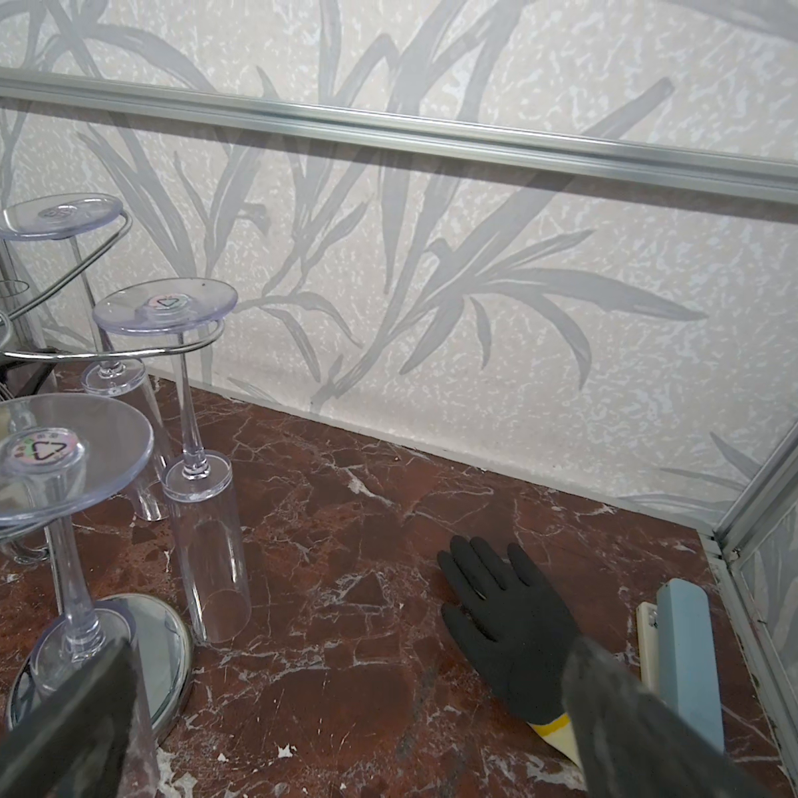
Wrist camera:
[request] How far past the fingertips, in the pointing direction, is the black glove at [518, 641]?
[reply] About 0.214 meters
[request] How far must the arm move sideways so the gripper is aligned with the black glove at [518, 641]?
[reply] 0.164 meters right
